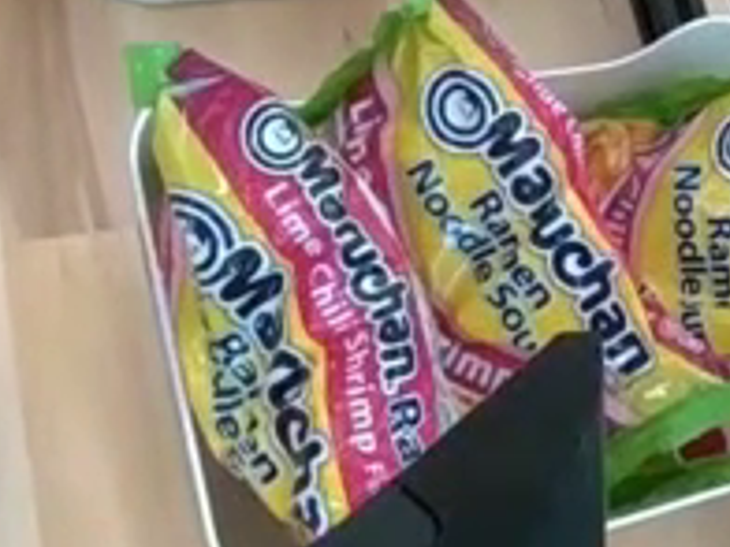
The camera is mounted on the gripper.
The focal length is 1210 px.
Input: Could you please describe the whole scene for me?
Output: Several brightly coloured packets of Maruchan ramen noodles are packed together in a white container. The container rests on a light wood-look surface, and a dark gripper part reaches in from the bottom of the view.
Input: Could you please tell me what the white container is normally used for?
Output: It is normally used for holding and storing items together.
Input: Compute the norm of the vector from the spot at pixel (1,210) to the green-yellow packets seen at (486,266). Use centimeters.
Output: Around 15.1 cm.
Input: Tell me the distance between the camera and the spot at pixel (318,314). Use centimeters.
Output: Around 25.6 cm.
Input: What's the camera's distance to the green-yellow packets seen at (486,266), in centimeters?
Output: Around 32.2 cm.
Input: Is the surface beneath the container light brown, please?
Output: Yes, it is light brown.
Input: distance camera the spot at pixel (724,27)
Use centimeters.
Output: Around 36.1 cm.
